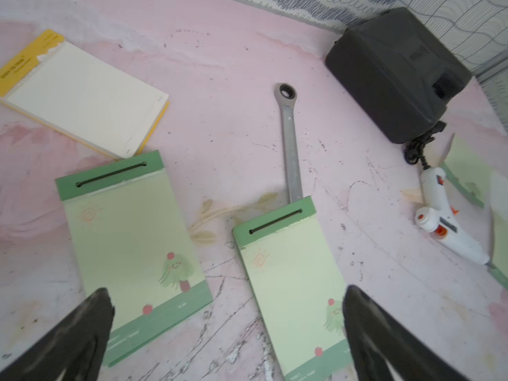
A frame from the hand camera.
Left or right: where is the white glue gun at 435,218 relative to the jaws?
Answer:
right
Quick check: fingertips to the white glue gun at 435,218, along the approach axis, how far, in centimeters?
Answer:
19.3 cm
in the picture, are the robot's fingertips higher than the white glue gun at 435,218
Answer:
no
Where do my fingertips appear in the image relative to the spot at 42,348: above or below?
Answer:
above
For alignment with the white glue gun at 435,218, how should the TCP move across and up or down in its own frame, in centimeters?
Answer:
28.4 cm to the right, 11.3 cm down
